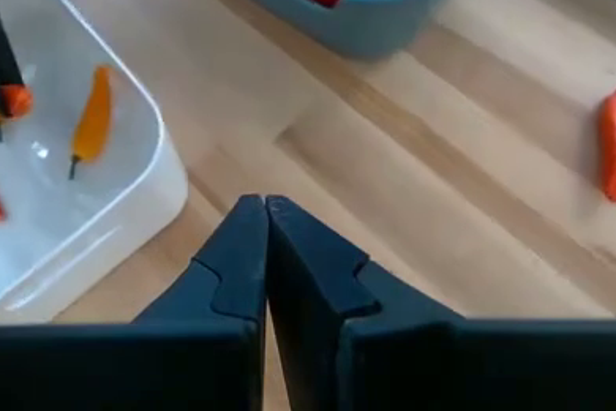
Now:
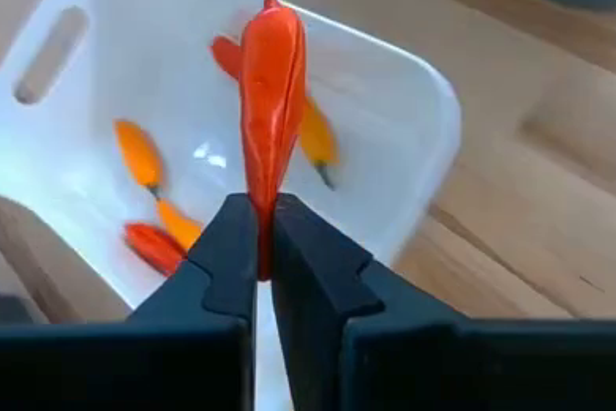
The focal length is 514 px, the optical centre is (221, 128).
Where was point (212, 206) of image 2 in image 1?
[26, 165]
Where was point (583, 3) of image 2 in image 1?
[338, 50]
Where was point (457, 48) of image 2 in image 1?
[250, 68]
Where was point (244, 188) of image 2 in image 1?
[57, 154]
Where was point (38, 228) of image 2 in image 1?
out of view
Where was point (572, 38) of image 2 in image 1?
[329, 75]
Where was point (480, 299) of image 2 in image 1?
hidden
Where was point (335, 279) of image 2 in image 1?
on the gripper
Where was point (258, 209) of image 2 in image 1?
on the gripper
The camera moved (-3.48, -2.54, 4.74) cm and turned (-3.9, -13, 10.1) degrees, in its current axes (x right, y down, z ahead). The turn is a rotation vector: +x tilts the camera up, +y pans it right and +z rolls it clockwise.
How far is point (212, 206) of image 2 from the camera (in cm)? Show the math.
Same point in image 1: (26, 165)
Lens distortion: small
With the camera's turn undone = (26, 165) rotated by (3.9, 13, -10.1) degrees = (157, 151)
Parallax in x = 157 − 212 = -55 px
Pixels from centre = 157 − 221 = -64 px
Depth = (focal length × move right − pixels from centre × move ahead) / parallax = (514 × (-3.48) − (-64) × 4.74) / (-55) = (-1788.72 − (-303.36)) / (-55) = -1485.36 / (-55) = 27.0 cm
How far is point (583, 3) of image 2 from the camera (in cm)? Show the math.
Same point in image 1: (338, 50)
Lens distortion: small
With the camera's turn undone = (338, 50) rotated by (3.9, 13, -10.1) degrees = (451, -26)
Parallax in x = 451 − 583 = -132 px
Pixels from centre = 451 − 221 = 230 px
Depth = (focal length × move right − pixels from centre × move ahead) / parallax = (514 × (-3.48) − 230 × 4.74) / (-132) = (-1788.72 − 1090.2) / (-132) = -2878.92 / (-132) = 21.8 cm
